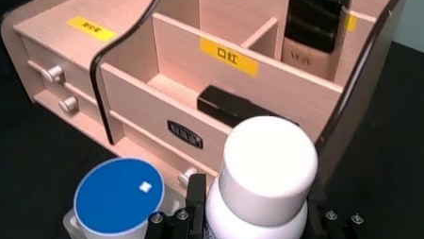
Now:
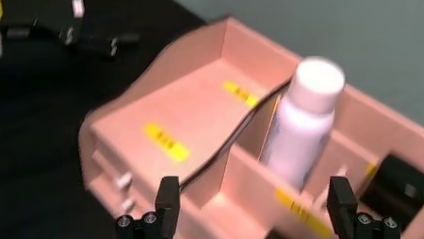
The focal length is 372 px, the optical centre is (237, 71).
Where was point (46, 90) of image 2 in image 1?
out of view
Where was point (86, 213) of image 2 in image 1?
[34, 121]
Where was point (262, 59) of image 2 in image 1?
out of view
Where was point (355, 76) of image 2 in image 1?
out of view
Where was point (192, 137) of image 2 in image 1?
[120, 21]
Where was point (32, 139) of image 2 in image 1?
out of view
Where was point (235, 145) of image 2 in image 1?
[157, 12]
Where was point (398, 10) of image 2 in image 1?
out of view
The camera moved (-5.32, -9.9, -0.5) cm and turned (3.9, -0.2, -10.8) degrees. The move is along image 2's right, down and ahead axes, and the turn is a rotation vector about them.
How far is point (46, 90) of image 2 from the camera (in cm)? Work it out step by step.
Same point in image 1: out of view, so can't triangulate
Depth by eye ≈ 46.4 cm
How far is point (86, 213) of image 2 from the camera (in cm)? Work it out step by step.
Same point in image 1: (34, 121)
Lens distortion: small
With the camera's turn undone = (34, 121) rotated by (-3.9, 0.2, 10.8) degrees = (26, 108)
Disparity in y = 108 - 213 = -105 px
Pixels from centre = 108 - 71 = 37 px
Depth = (focal length × move down - pixels from centre × move ahead) / disparity = (372 × (-9.9) - 37 × (-0.5)) / (-105) = (-3682.8 - (-18.5)) / (-105) = -3664.3 / (-105) = 34.9 cm
